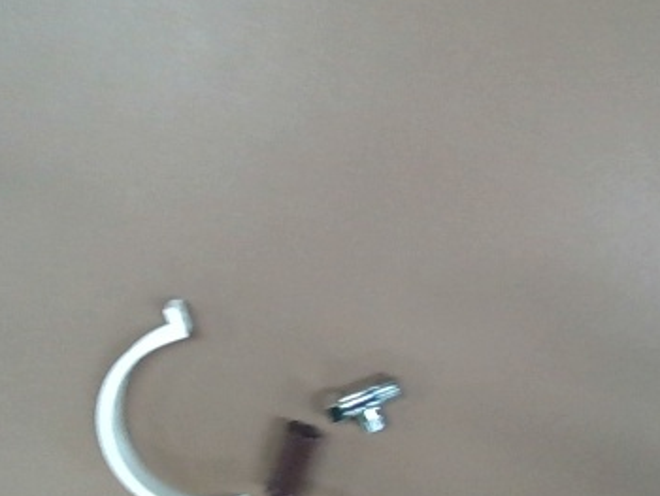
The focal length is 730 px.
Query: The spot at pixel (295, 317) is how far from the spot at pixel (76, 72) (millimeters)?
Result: About 250 mm
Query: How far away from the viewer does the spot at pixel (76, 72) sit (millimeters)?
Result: About 584 mm
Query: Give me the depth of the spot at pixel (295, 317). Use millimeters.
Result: About 598 mm
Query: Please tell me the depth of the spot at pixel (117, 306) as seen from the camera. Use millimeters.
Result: About 606 mm
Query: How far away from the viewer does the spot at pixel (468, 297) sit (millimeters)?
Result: About 587 mm
